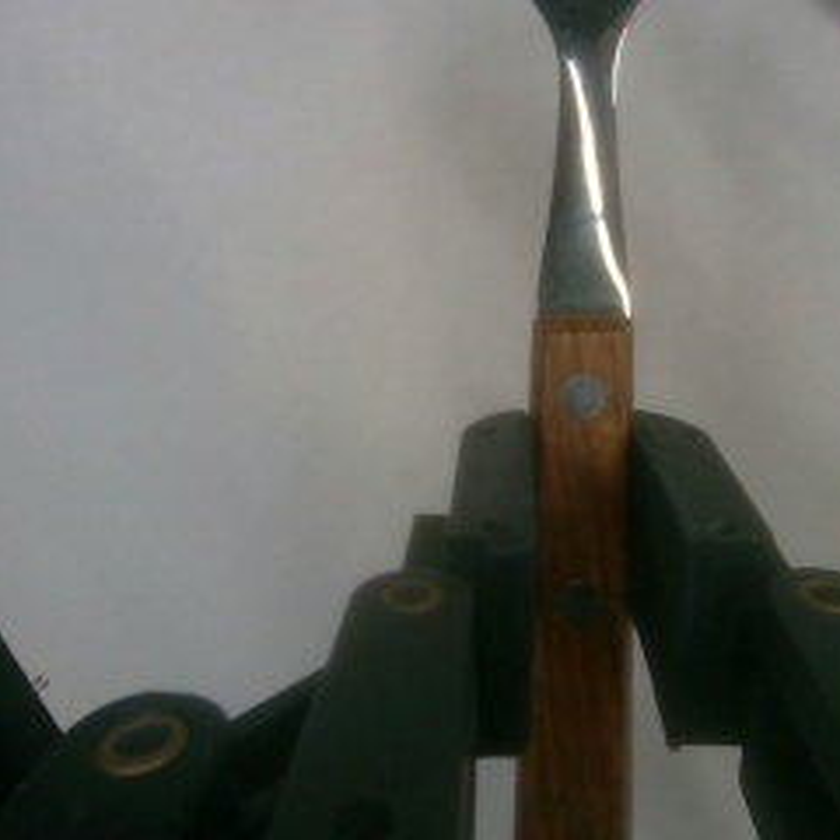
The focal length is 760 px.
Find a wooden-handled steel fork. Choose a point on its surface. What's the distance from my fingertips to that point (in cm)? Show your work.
Where the fingertips would meet: at (570, 464), depth ≈ 11.2 cm
Wooden-handled steel fork: at (582, 435), depth ≈ 8.3 cm
Ahead = object depth − fingertip depth = 8.3 − 11.2 = -2.9 cm
Right of the fingertips ≈ -0.1 cm
Down from the fingertips ≈ -0.5 cm
Total distance = √(ahead² + right² + down²) = √((-2.9)² + (-0.1)² + (-0.5)²) = 2.9 cm
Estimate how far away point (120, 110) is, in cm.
16.0
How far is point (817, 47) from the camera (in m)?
0.151
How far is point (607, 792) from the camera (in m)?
0.084
